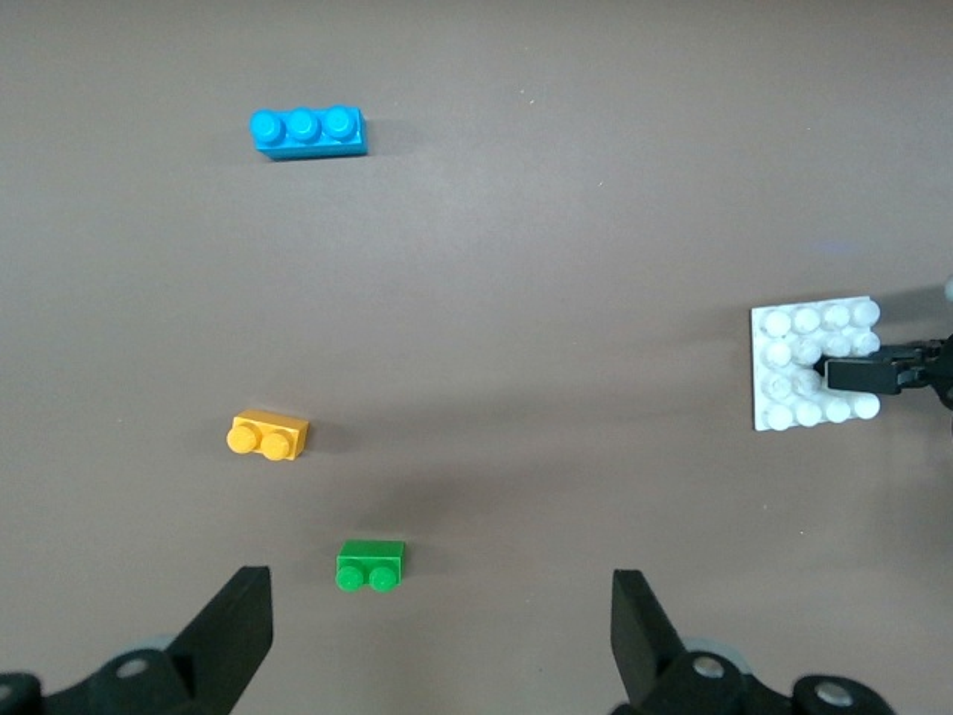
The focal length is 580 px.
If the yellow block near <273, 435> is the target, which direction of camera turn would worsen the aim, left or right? right
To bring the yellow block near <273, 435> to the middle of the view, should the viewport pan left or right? left
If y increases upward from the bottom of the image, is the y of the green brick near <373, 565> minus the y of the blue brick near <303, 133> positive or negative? negative
